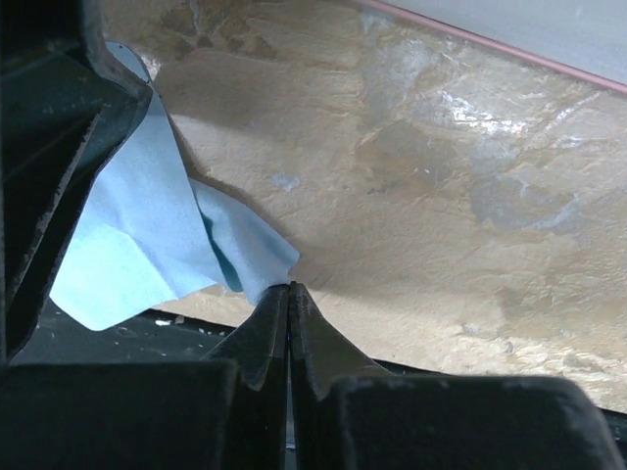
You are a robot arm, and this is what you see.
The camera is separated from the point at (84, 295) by 16.9 cm.
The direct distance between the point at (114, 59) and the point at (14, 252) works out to 4.0 cm.
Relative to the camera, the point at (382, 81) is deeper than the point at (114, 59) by 3.7 cm.
